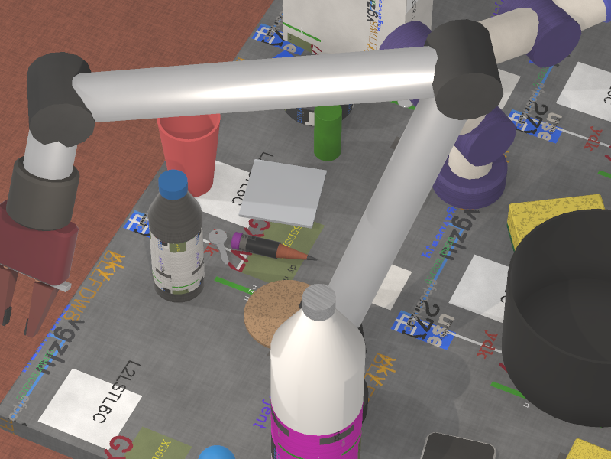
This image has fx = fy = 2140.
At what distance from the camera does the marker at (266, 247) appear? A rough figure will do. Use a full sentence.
The estimated depth of the marker at (266, 247) from the camera is 8 ft.
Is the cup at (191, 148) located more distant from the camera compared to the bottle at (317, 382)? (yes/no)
Yes.
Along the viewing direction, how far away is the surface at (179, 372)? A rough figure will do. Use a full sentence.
The surface at (179, 372) has a depth from the camera of 7 ft.
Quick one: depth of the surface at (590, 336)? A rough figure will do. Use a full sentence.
Along the camera's viewing axis, the surface at (590, 336) is 7 ft out.
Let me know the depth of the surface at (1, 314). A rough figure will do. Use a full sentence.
Seen from the camera, the surface at (1, 314) lies at a depth of 7 ft.
